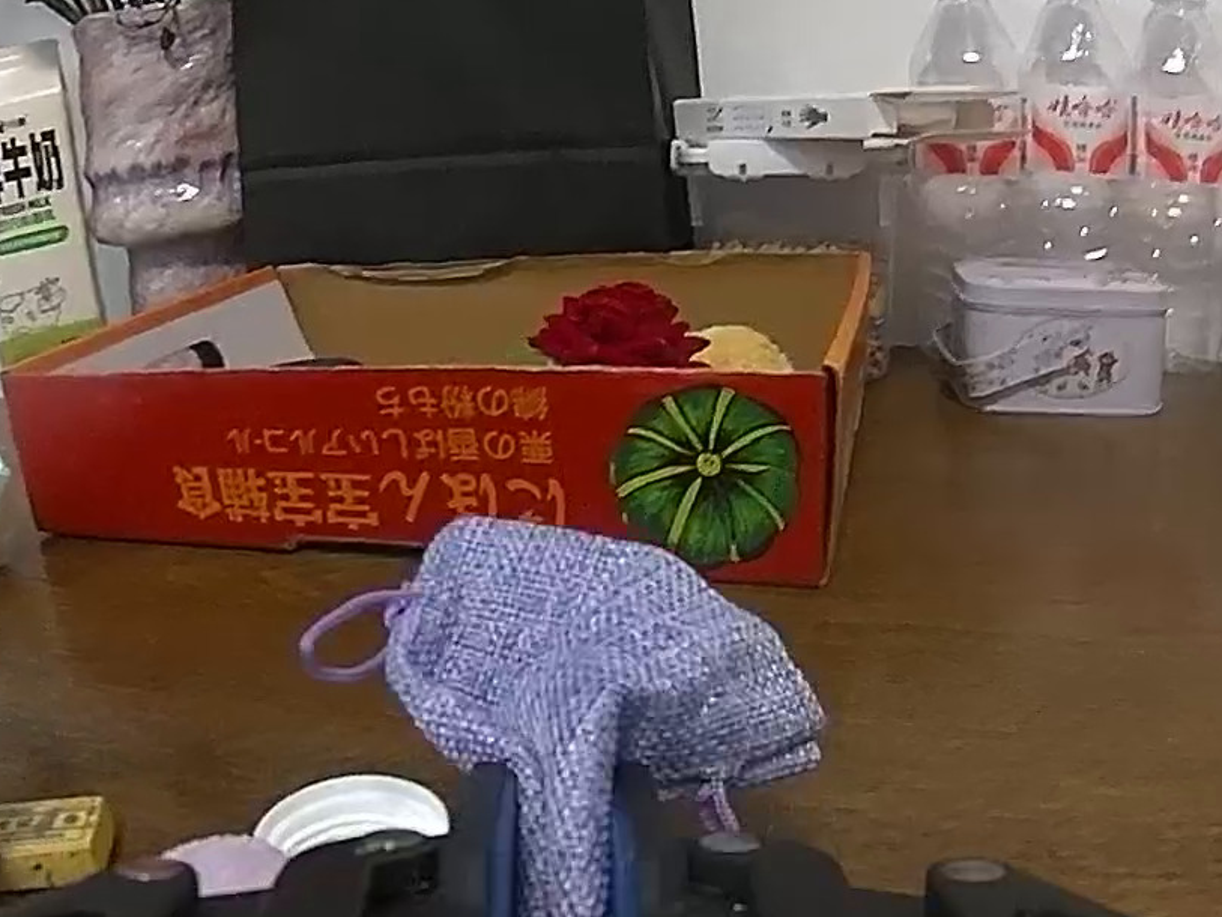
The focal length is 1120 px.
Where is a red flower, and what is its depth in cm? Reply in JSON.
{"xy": [617, 320], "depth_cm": 37.2}
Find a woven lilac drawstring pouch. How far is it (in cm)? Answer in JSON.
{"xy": [550, 653], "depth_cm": 15.9}
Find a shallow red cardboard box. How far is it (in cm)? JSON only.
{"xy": [725, 469], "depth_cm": 33.3}
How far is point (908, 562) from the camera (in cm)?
35.6
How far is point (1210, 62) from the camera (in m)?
0.486
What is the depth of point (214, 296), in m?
0.551
